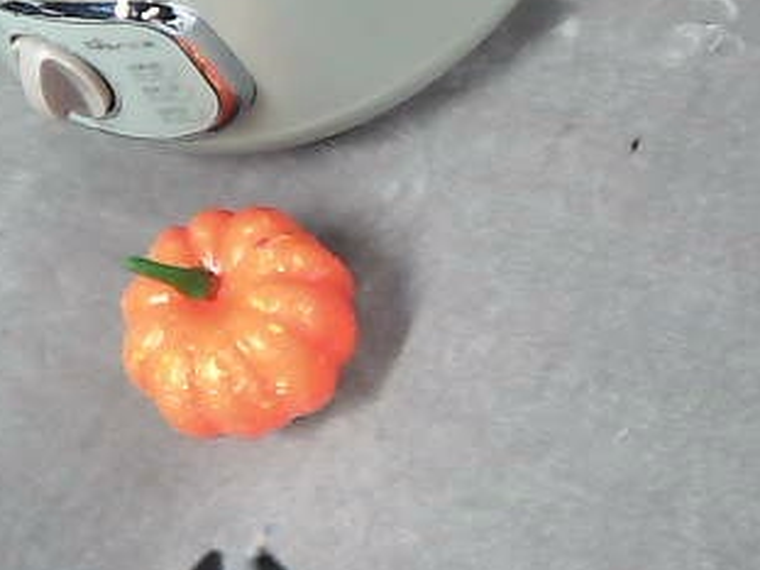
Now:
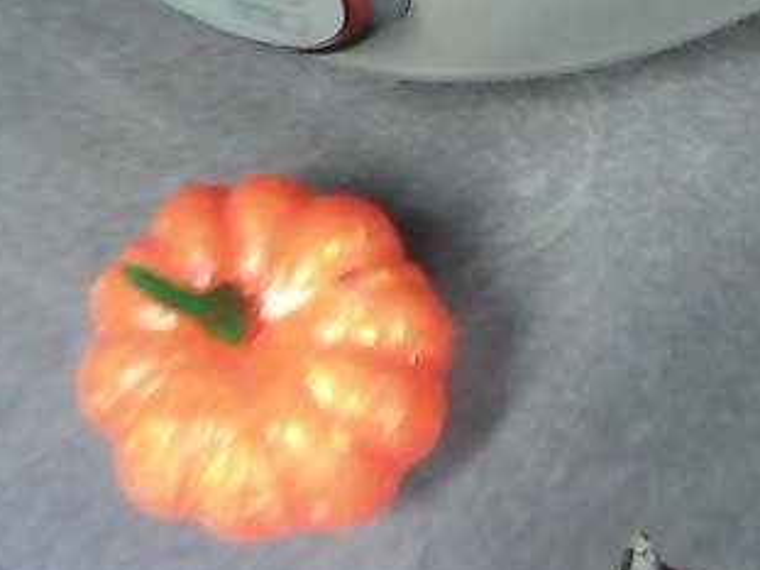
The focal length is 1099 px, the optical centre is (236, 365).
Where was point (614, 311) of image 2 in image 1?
[460, 245]
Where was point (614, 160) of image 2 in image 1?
[436, 160]
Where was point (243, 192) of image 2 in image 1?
[195, 222]
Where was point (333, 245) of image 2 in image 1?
[249, 228]
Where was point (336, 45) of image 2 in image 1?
[222, 121]
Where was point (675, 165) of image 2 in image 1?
[473, 151]
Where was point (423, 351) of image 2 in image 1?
[320, 272]
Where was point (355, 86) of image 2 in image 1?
[270, 172]
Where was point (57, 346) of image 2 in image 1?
[119, 382]
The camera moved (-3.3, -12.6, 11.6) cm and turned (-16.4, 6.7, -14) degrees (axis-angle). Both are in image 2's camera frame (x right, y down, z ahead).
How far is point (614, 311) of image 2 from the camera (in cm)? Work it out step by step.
Match in image 1: (460, 245)
Lens distortion: small
Without the rotation = (460, 245) rotated by (16.4, -6.7, 14) degrees = (403, -37)
Parallax in y = -37 - 311 = -348 px
Pixels from centre = -37 - 365 = -402 px
Depth = (focal length × move down - pixels from centre × move ahead) / parallax = (1099 × (-12.6) - (-402) × 11.6) / (-348) = (-13847.4 - (-4663.2)) / (-348) = -9184.2 / (-348) = 26.4 cm
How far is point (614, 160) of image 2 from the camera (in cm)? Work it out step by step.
Match in image 1: (436, 160)
Lens distortion: small
Without the rotation = (436, 160) rotated by (16.4, -6.7, 14) degrees = (405, -138)
Parallax in y = -138 - 160 = -298 px
Pixels from centre = -138 - 365 = -503 px
Depth = (focal length × move down - pixels from centre × move ahead) / parallax = (1099 × (-12.6) - (-503) × 11.6) / (-298) = (-13847.4 - (-5834.8)) / (-298) = -8012.6 / (-298) = 26.9 cm
